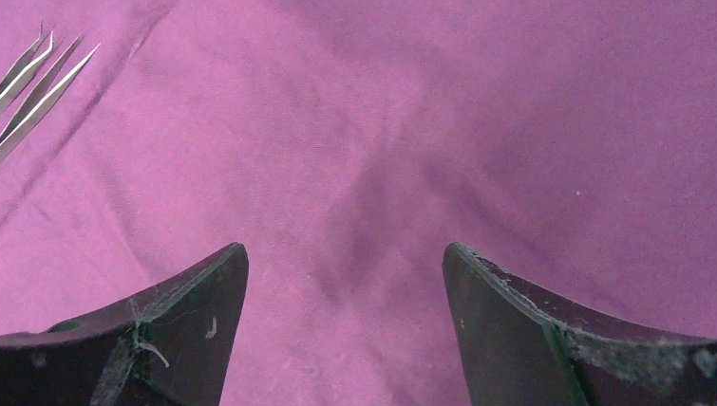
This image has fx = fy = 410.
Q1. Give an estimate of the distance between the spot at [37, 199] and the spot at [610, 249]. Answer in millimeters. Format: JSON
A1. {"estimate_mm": 358}

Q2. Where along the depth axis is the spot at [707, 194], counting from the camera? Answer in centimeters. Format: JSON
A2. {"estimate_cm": 20.9}

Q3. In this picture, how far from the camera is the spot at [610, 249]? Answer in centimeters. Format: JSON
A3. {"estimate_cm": 21.5}

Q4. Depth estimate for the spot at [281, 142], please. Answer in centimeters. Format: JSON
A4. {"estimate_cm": 24.8}

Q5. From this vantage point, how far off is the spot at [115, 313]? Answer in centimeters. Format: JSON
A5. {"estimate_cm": 8.2}

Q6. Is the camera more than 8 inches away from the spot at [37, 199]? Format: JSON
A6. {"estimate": true}

